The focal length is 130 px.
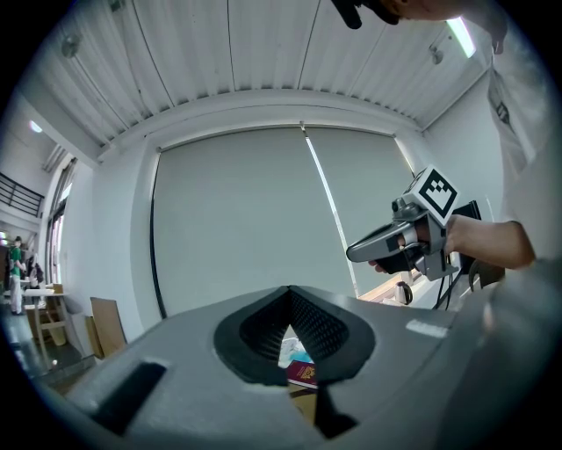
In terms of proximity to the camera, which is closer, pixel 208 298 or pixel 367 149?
pixel 208 298

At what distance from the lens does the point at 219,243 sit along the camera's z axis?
1.012 m

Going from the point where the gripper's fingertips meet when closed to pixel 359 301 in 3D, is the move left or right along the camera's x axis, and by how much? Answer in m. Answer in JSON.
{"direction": "right", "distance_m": 0.040}

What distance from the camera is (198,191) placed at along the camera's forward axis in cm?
108.0

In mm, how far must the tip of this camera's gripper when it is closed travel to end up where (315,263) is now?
1021

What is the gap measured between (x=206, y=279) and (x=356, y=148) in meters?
2.099

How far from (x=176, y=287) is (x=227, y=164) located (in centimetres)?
121.7

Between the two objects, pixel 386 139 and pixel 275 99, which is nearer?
pixel 275 99

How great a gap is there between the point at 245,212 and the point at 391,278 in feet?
5.241

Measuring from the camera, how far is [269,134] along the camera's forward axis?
128.5 centimetres

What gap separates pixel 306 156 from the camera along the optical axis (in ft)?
4.170

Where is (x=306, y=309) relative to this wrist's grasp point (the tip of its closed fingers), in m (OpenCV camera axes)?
(0.007, 0.008, -0.027)

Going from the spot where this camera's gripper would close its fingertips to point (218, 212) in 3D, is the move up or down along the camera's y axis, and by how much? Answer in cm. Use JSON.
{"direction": "up", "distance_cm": 14.8}

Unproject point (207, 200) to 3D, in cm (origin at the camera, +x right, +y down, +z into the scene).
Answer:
(-68.2, -20.0, 107.1)

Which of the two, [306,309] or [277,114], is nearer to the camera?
[306,309]

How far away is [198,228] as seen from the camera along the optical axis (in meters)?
1.015

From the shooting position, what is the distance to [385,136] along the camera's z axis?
1.588 metres

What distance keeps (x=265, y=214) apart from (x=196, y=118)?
1.286 meters

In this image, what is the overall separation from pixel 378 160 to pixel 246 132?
166.7cm

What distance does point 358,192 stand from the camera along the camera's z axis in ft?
4.145

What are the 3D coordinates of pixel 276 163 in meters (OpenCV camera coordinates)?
(-0.082, -0.574, 1.214)

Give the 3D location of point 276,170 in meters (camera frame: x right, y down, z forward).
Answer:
(-0.080, -0.493, 1.197)

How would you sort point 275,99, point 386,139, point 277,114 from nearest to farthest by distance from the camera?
point 275,99 < point 277,114 < point 386,139

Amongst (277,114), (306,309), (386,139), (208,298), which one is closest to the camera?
(306,309)

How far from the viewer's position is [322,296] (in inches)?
3.42

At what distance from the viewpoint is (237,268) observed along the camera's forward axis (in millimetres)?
986

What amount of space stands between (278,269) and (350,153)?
1.496 m
